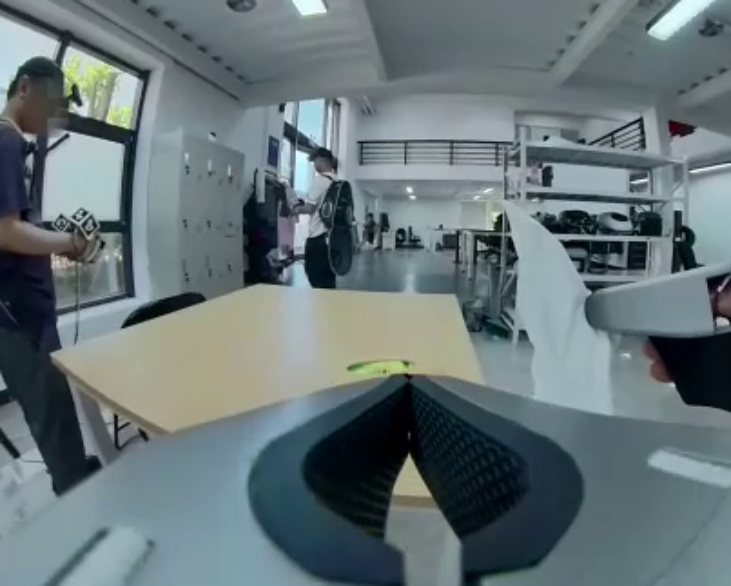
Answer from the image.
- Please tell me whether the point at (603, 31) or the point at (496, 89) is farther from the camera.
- the point at (496, 89)
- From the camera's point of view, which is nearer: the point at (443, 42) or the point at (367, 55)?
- the point at (443, 42)
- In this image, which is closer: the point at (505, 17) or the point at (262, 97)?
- the point at (505, 17)
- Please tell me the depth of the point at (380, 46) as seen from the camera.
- 1.77 m
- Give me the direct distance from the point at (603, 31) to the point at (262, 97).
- 3.30 m
